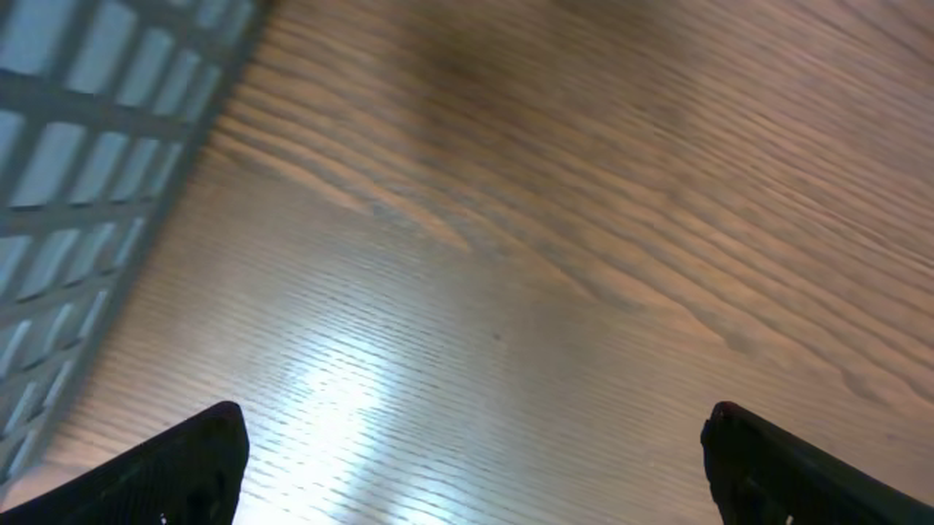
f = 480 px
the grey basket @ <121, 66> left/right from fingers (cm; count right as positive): -10.6
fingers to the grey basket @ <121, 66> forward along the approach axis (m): 0.084
